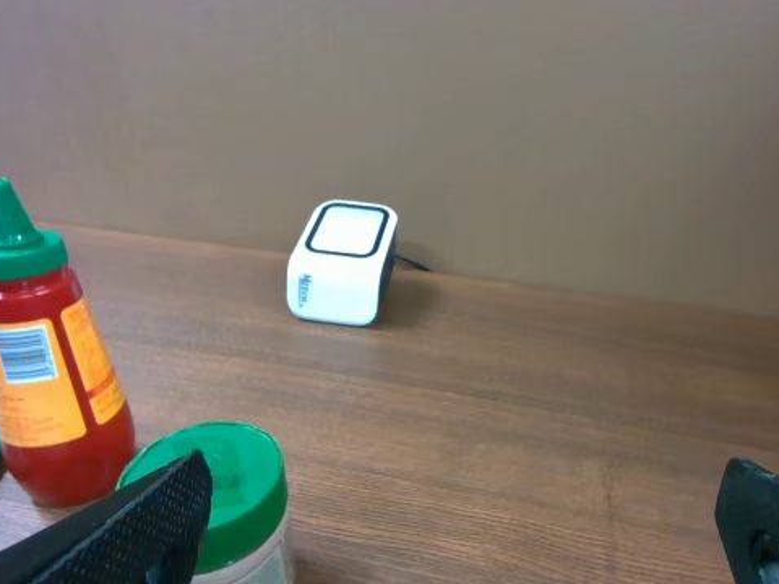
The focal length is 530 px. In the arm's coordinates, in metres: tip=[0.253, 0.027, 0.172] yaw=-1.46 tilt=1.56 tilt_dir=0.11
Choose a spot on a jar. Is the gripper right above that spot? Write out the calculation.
Jar: pixel (244, 552)
Where the gripper would land: below the picture
Error right in the picture ≈ -0.074 m
Error up in the picture ≈ 0.068 m
Picture right, in the arm's axes = (cos(yaw), sin(yaw)) = (cos(-1.46), sin(-1.46)) = (0.111, -0.994)
Picture up, in the arm's axes = (-sin(yaw), cos(yaw)) = (0.994, 0.111)
Move = error right * picture right + error up * picture up = -0.074 * (0.111, -0.994) + 0.068 * (0.994, 0.111) = (0.059, 0.081) m
Goal = tip + move = (0.253, 0.027) + (0.059, 0.081) = (0.312, 0.108) m
Length of the move = sqrt(0.059^2 + 0.081^2) = 0.100 m
Lined up (within 0.02 m)? 0.100 >= 0.02, so no
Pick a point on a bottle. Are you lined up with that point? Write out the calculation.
Bottle: pixel (64, 422)
Where the gripper would land: below the picture
Error right in the picture ≈ -0.198 m
Error up in the picture ≈ 0.145 m
Picture right, in the arm's axes = (cos(yaw), sin(yaw)) = (cos(-1.46), sin(-1.46)) = (0.111, -0.994)
Picture up, in the arm's axes = (-sin(yaw), cos(yaw)) = (0.994, 0.111)
Move = error right * picture right + error up * picture up = -0.198 * (0.111, -0.994) + 0.145 * (0.994, 0.111) = (0.122, 0.213) m
Goal = tip + move = (0.253, 0.027) + (0.122, 0.213) = (0.375, 0.240) m
Length of the move = sqrt(0.122^2 + 0.213^2) = 0.245 m
Lined up (within 0.02 m)? 0.245 >= 0.02, so no
